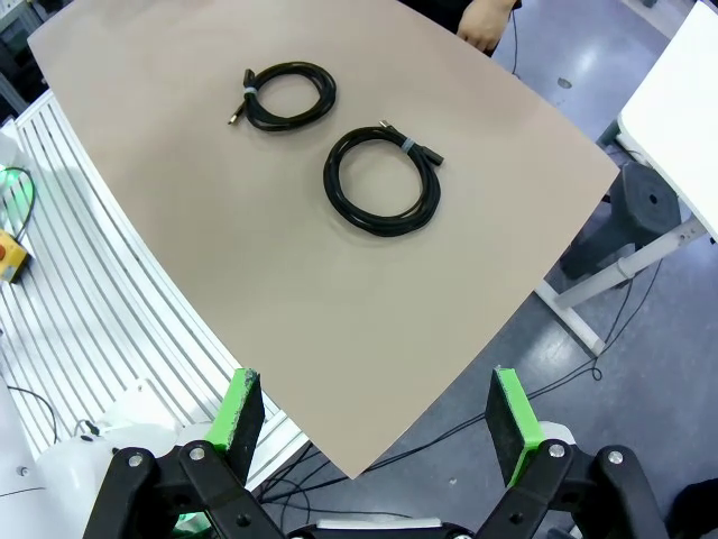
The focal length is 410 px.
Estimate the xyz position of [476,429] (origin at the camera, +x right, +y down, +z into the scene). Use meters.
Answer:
(0.390, 0.518, 1.276)

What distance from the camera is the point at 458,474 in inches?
48.45

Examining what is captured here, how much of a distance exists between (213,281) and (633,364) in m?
1.557

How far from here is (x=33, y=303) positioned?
59.1 centimetres

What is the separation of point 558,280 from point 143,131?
1437 mm

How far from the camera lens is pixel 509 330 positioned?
1.357m

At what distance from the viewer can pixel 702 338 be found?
136.0cm

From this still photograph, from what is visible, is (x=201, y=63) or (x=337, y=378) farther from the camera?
(x=201, y=63)

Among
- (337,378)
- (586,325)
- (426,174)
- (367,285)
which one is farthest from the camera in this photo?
(586,325)

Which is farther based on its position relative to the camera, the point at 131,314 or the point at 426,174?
the point at 131,314

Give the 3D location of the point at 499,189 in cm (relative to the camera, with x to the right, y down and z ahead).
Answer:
(18.6, -11.8, 51.5)

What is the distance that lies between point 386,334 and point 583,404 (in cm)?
121.1

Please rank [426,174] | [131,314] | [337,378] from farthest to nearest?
1. [131,314]
2. [426,174]
3. [337,378]

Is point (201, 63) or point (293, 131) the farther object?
point (201, 63)

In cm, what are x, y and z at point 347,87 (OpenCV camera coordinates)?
(-2.2, -28.3, 55.8)

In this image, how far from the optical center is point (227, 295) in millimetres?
460

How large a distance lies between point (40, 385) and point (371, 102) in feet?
2.444

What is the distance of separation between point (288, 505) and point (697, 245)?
2.127m

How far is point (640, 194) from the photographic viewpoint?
3.512ft

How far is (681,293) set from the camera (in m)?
1.419

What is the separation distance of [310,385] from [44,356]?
53.7cm

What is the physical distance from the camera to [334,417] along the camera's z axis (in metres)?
0.424

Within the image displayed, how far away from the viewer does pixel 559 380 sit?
1307 millimetres
